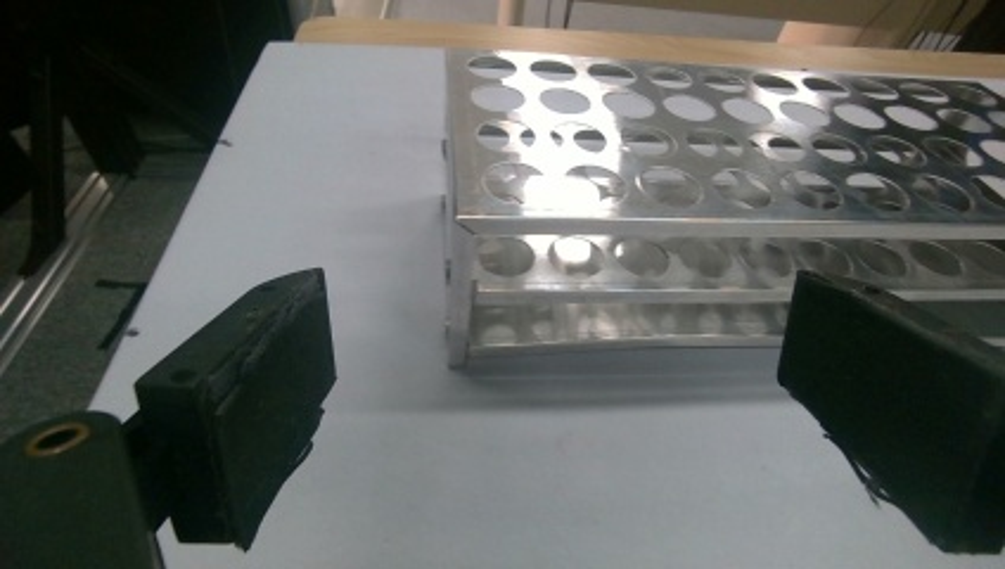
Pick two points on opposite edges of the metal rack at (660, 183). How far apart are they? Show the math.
True span ≈ 11.2 cm
Opposite edges: (725, 69), (725, 344)
Span in the image = 344 - 69 = 275 px
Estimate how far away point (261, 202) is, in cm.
24.1
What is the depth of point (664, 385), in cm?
19.4
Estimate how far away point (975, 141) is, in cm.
19.2
